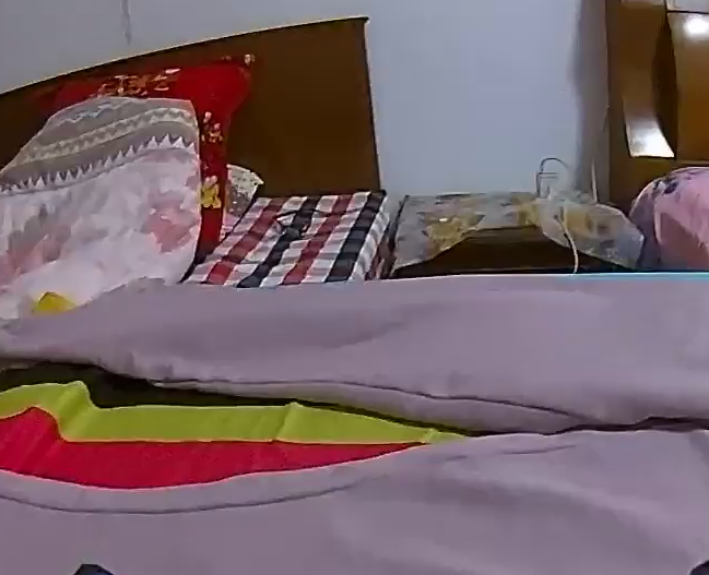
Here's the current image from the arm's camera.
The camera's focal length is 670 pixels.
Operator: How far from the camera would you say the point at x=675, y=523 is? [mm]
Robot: 263 mm
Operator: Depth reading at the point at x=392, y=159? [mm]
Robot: 1752 mm
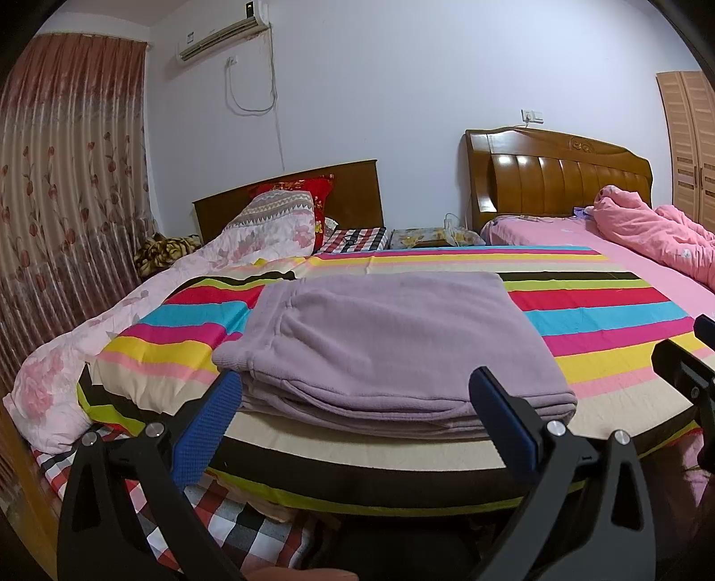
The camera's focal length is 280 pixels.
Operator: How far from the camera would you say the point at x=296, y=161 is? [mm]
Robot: 1726 mm
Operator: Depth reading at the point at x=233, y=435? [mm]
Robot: 212 mm
